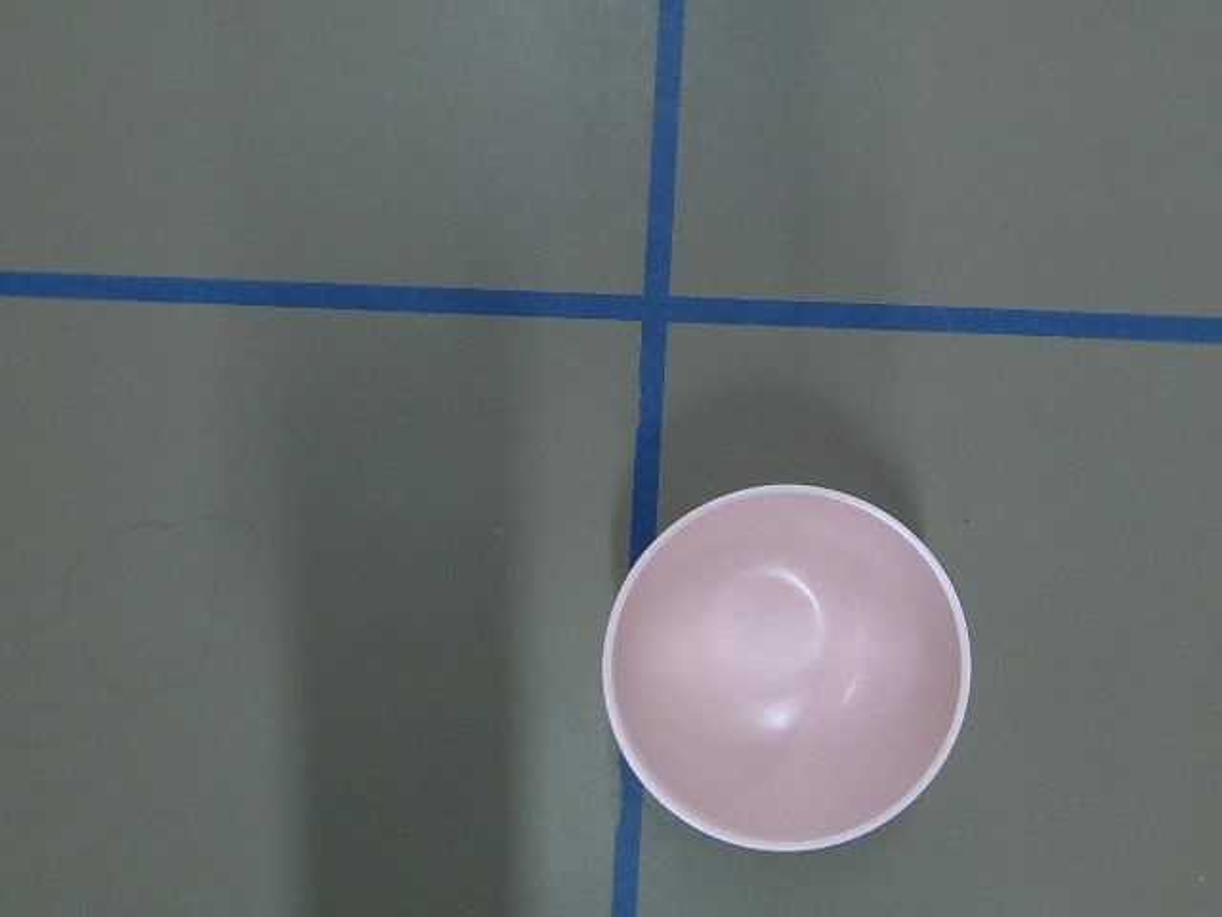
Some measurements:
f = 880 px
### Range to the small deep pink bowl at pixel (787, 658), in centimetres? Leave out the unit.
31

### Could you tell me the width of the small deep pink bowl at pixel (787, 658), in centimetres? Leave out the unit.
11

